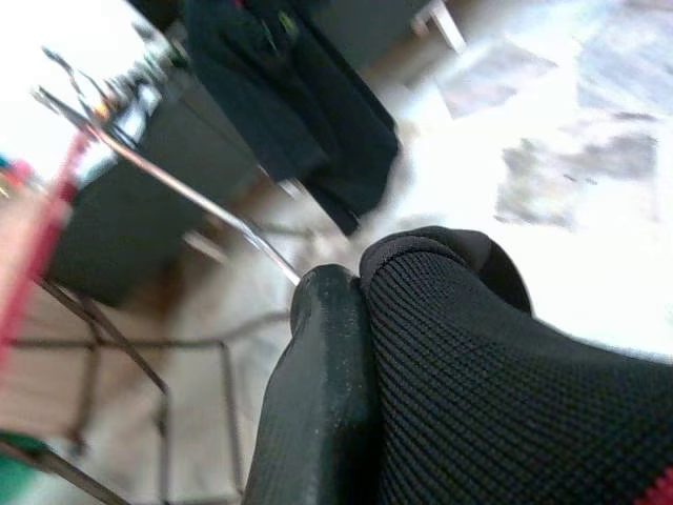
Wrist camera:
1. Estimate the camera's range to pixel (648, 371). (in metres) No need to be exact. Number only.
0.06
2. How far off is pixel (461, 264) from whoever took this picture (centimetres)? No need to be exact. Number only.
9
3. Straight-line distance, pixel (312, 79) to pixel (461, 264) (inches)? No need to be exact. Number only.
34
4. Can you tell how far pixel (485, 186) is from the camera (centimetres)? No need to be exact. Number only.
101
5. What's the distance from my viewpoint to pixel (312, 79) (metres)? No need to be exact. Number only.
0.86
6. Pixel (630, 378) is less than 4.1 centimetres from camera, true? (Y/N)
N
